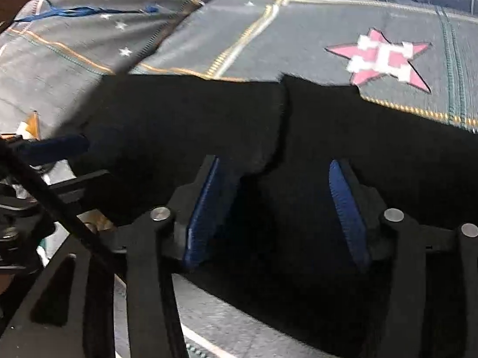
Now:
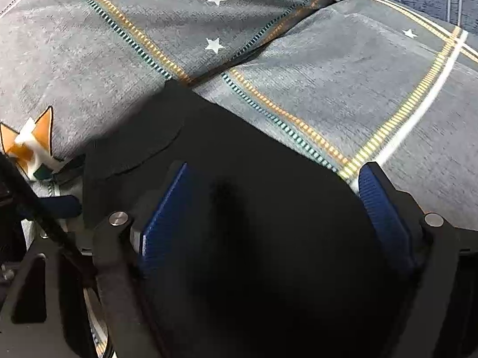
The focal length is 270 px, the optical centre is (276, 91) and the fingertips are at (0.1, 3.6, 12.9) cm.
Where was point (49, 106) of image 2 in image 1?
[34, 110]
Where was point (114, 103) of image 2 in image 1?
[74, 97]
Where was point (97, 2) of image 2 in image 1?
[50, 45]
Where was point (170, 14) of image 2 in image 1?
[95, 40]
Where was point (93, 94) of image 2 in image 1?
[60, 96]
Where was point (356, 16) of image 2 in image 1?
[213, 8]
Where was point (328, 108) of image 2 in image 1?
[193, 58]
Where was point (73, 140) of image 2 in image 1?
[52, 126]
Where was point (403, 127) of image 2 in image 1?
[237, 48]
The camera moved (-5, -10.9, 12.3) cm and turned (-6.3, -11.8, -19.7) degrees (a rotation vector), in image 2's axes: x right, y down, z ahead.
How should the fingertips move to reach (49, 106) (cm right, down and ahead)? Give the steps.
Same point in image 1: (34, 110)
Lens distortion: too large to triangulate
Estimated depth ≈ 16.0 cm
Right of the camera ≈ -18.4 cm
Down from the camera ≈ 1.2 cm
From the fingertips = (right, down, depth) − fingertips = (-18.4, 1.2, 16.0) − (0.1, 3.6, 12.9) = (-18.5, -2.4, 3.1) cm
Would closing now pinch that exact spot? no
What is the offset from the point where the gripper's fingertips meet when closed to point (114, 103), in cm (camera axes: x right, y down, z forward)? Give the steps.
Same point in image 1: (74, 97)
Lens distortion: too large to triangulate
Estimated depth ≈ 18.6 cm
Right of the camera ≈ -12.9 cm
Down from the camera ≈ 1.0 cm
From the fingertips = (right, down, depth) − fingertips = (-12.9, 1.0, 18.6) − (0.1, 3.6, 12.9) = (-13.0, -2.6, 5.7) cm
Would closing now pinch that exact spot? no
